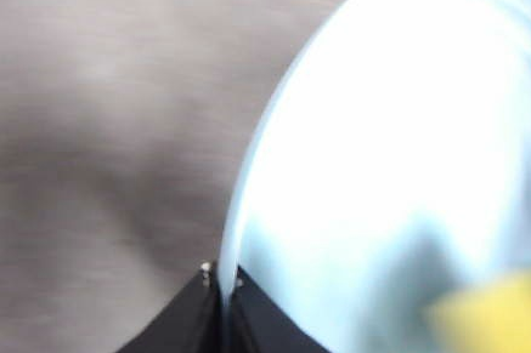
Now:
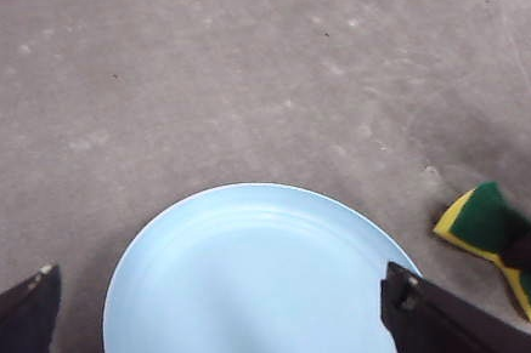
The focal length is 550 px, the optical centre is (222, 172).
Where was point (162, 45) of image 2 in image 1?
out of view
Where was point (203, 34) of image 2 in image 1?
out of view
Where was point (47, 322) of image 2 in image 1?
on the gripper
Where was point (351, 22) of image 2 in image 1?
out of view
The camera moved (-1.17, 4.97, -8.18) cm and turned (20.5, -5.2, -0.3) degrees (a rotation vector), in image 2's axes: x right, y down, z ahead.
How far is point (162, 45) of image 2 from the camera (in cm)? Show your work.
In image 1: out of view, so can't triangulate
Depth by eye ~ 53.4 cm
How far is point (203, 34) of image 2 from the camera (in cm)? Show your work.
In image 1: out of view, so can't triangulate
Depth by eye ~ 55.4 cm
